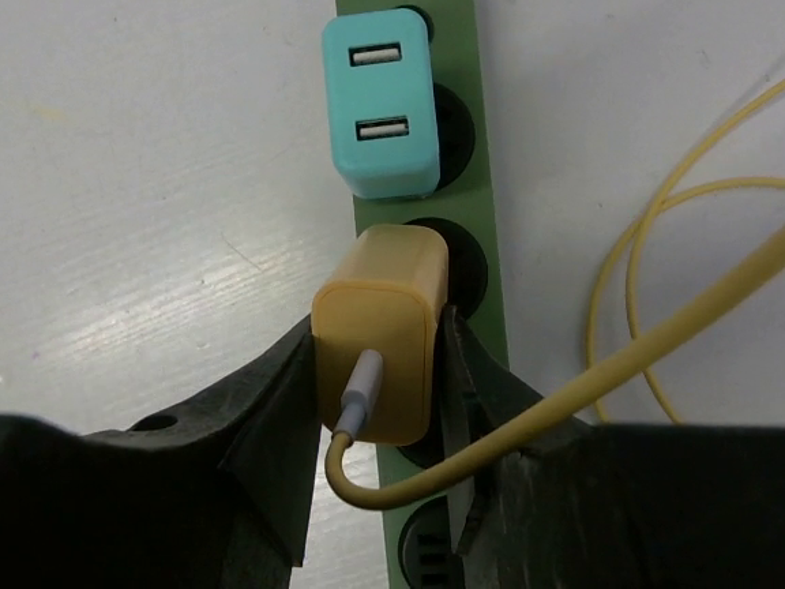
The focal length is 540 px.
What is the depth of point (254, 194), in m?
0.195
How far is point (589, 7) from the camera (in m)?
0.193
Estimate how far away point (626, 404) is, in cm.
19.0
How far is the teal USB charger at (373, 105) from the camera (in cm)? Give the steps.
Physical span ≈ 2.4 cm
Endpoints: (327, 109), (434, 100)
Span in the image = √((434 - 327)² + (109 - 100)²) = 107 px
Distance = focal length × physical span / span in the image = 540 × 2.4 / 107 = 12.1 cm
